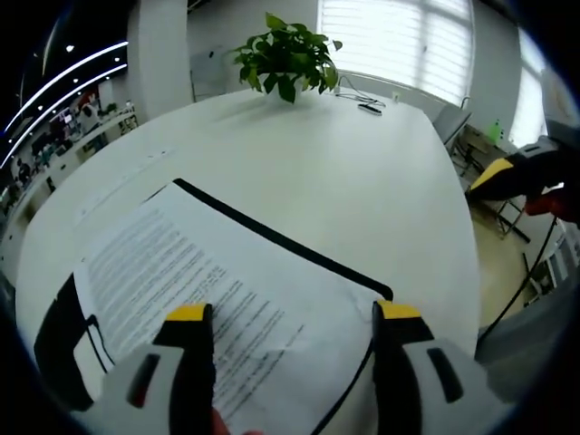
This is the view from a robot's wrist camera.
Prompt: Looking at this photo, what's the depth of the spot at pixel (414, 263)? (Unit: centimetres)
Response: Approximately 16 centimetres.

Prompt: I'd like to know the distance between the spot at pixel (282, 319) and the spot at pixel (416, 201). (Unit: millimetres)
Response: Approximately 237 millimetres.

